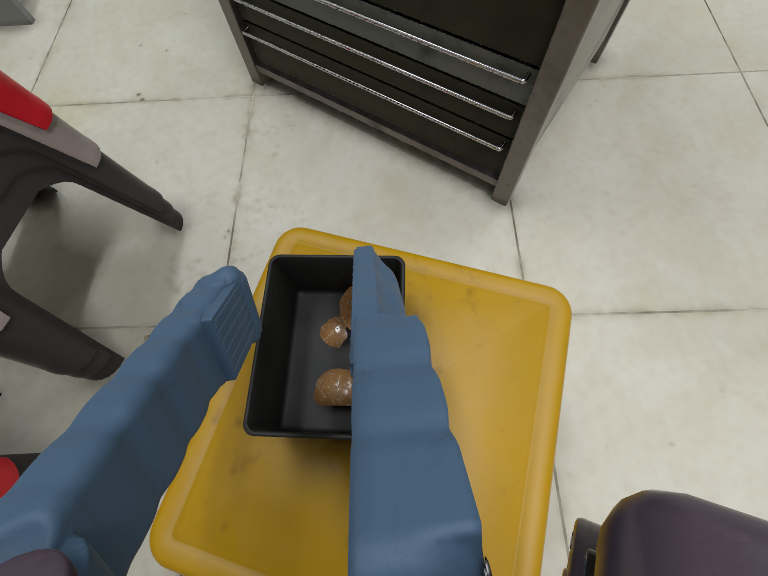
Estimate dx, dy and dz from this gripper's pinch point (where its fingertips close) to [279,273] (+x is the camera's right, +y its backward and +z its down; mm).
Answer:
(-67, -97, -7)

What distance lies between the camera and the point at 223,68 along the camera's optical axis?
82.8cm

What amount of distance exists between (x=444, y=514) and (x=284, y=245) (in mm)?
324

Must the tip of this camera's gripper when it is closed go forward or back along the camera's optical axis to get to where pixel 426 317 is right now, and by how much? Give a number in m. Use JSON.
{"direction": "forward", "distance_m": 0.133}

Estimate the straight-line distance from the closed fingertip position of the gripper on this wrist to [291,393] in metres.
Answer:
0.16

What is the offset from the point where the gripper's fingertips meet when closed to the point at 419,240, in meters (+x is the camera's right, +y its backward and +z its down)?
(0.075, -0.459, -0.078)

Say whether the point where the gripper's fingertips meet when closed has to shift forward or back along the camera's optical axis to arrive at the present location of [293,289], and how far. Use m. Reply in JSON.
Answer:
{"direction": "forward", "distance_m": 0.134}

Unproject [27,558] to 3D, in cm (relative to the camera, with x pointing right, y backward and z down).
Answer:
(-6.7, -7.0, 5.1)

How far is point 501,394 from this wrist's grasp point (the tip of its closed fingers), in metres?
0.18

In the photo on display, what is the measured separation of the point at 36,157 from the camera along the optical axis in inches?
17.40

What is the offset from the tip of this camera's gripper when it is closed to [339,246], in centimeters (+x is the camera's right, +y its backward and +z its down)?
(-2.9, -16.2, -3.5)

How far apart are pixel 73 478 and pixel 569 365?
1.961 ft

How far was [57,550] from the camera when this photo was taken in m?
0.07

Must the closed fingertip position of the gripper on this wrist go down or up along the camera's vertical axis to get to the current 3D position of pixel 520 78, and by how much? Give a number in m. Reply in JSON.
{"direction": "up", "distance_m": 0.248}

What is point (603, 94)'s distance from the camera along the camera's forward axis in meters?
0.75

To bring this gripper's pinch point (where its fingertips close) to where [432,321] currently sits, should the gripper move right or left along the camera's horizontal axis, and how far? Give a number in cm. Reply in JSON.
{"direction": "right", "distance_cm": 5.5}

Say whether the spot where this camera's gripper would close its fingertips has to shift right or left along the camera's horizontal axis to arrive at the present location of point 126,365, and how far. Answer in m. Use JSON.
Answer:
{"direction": "left", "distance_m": 0.068}

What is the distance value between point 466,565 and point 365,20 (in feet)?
1.99

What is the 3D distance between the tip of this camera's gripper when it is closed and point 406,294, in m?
0.15

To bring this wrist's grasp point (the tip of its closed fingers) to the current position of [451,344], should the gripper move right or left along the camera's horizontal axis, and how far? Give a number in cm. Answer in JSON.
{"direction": "right", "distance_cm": 7.0}
